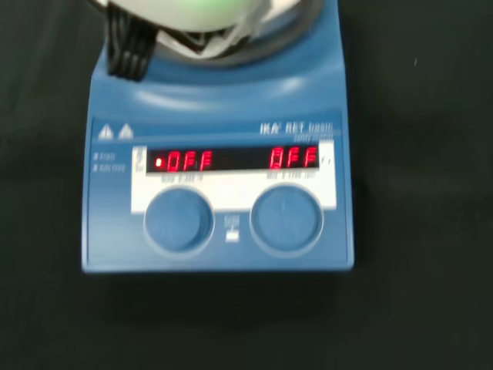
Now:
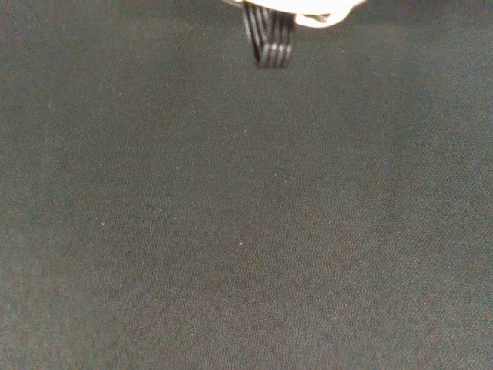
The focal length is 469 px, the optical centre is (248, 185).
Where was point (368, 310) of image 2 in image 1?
out of view
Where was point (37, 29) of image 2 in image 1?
out of view
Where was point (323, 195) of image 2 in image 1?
out of view
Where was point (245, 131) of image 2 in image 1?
out of view
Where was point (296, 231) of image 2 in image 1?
out of view
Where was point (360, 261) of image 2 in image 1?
out of view
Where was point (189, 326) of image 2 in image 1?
out of view
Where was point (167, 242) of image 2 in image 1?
out of view
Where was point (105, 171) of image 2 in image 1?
out of view
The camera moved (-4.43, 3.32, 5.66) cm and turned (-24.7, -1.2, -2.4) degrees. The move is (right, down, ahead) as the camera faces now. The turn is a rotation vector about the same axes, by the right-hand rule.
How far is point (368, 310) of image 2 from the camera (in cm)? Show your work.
Match in image 1: out of view, so can't triangulate
Depth by eye ≈ 22.9 cm
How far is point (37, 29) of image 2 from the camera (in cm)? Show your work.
Match in image 1: out of view, so can't triangulate
Depth by eye ≈ 25.0 cm
